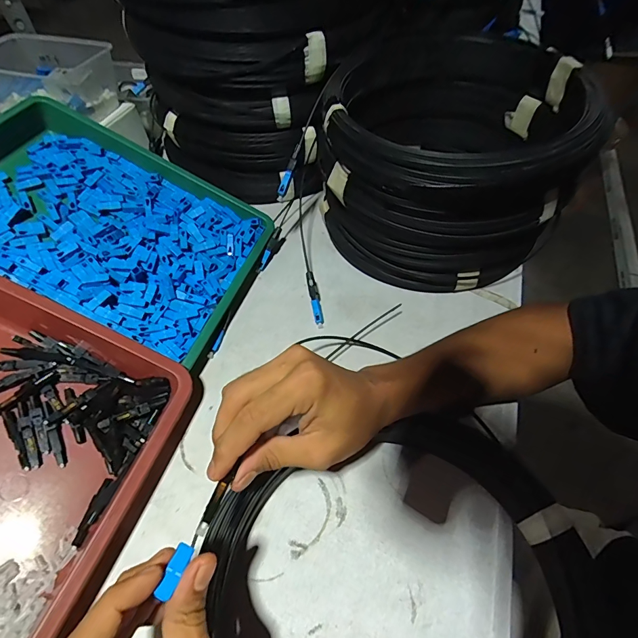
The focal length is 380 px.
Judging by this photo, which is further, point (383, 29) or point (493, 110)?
point (493, 110)

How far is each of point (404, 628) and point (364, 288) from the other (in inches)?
12.37

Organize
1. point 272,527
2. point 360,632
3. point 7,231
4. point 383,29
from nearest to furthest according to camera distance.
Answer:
point 360,632 → point 272,527 → point 7,231 → point 383,29

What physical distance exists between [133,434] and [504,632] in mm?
321

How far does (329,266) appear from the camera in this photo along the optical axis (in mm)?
473

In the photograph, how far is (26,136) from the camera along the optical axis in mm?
453

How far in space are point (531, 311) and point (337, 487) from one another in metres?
0.23

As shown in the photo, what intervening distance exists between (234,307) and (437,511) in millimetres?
285

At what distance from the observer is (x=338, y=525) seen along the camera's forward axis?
30.6cm

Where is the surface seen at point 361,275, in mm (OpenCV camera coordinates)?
(51, -53, 464)

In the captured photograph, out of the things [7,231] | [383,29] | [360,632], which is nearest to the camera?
[360,632]

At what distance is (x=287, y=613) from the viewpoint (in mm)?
273

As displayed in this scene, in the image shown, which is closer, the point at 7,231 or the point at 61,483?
the point at 61,483

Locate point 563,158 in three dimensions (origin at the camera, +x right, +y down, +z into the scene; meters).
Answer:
(0.196, -0.129, 0.305)

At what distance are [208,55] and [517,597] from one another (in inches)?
25.51

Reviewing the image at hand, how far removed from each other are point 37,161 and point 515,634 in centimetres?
73.0

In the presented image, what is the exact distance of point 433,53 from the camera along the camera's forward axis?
0.45 metres

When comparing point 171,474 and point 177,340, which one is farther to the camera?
point 177,340

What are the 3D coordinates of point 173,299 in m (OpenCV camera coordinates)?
(-0.158, -0.021, 0.415)

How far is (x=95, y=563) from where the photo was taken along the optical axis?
264 mm

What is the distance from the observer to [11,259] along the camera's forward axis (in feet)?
1.23

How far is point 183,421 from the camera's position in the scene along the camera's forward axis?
361 millimetres

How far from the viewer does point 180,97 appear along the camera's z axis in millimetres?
452
